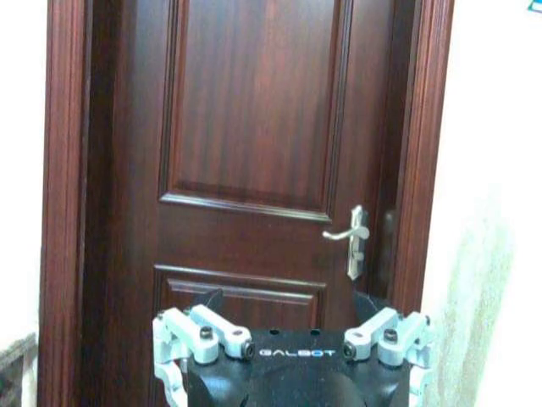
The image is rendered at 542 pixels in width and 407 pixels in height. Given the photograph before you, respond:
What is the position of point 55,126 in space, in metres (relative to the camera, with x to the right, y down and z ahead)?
(-0.507, -0.136, 0.633)

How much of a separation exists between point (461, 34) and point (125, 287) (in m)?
1.00

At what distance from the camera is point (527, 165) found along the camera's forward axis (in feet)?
2.30

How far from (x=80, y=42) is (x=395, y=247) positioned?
0.82m

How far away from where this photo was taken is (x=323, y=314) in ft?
2.60

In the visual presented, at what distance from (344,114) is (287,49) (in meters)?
0.20

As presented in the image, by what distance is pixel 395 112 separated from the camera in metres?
0.72

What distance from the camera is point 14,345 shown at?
0.60 metres

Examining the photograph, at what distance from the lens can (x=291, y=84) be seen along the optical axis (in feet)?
2.50

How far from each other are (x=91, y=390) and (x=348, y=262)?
738 millimetres

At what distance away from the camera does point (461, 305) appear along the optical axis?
0.71 meters

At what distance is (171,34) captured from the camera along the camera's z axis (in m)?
0.74

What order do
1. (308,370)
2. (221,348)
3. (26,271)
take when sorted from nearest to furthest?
(308,370) < (221,348) < (26,271)

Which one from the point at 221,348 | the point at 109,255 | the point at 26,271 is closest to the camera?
the point at 221,348

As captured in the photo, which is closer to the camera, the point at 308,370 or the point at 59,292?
the point at 308,370

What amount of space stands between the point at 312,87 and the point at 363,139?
17.7 centimetres

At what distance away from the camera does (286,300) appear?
31.01 inches

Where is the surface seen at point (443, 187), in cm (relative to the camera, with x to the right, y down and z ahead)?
(41.7, -3.4, 69.4)

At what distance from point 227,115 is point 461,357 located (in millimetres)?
776

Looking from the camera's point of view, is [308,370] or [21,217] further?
[21,217]

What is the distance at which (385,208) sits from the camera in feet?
2.38

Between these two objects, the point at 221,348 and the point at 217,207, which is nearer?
the point at 221,348

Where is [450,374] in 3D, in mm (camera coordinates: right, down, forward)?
(449, 325, 714)
